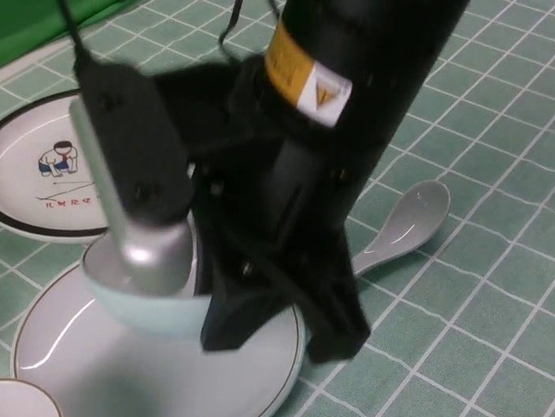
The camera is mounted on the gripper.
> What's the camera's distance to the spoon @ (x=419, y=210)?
520 mm, roughly.
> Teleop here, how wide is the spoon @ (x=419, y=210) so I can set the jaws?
Probably around 33 mm.
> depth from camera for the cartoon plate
Depth: 572 mm.
